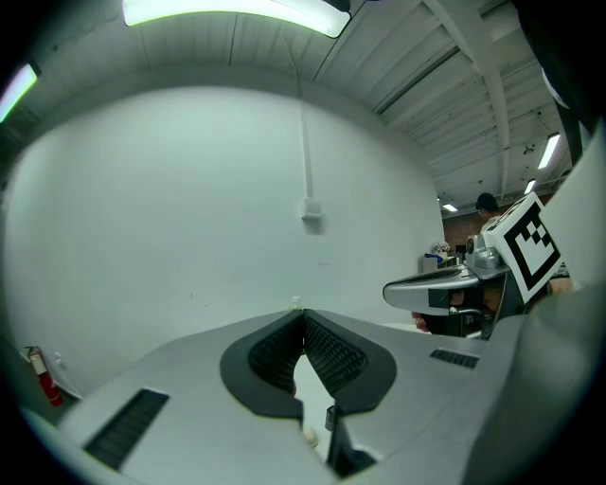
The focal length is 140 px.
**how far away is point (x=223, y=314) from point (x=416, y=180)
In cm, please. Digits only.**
195.1

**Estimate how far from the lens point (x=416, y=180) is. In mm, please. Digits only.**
1233

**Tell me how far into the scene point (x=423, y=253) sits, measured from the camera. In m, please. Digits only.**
1.101

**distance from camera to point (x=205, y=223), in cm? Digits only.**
52.6

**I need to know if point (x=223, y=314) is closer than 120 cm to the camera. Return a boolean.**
true

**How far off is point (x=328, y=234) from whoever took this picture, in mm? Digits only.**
728

